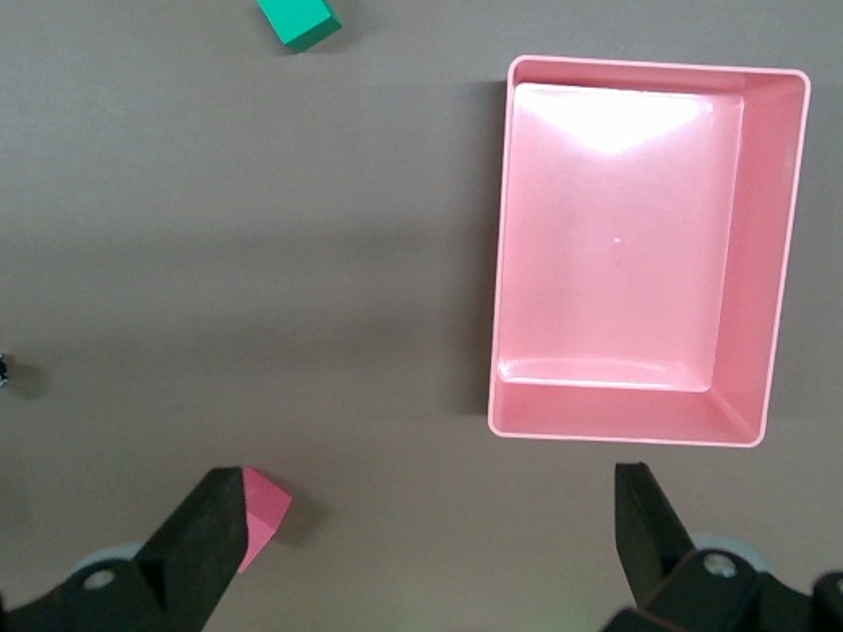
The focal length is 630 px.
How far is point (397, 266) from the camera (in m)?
0.623
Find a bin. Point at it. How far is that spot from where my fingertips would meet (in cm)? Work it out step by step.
Where the fingertips would meet: pixel (430, 474), depth ≈ 16.4 cm
Bin: pixel (655, 72), depth ≈ 52.4 cm
Forward = object depth - fingertip depth = 52.4 - 16.4 = 36.0 cm
Right of the fingertips ≈ 16.4 cm
Down from the fingertips ≈ -20.5 cm
Total distance = √(forward² + right² + down²) = √(36.0² + 16.4² + (-20.5)²) = 44.6 cm
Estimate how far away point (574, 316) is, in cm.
63.1
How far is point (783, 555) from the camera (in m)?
0.674
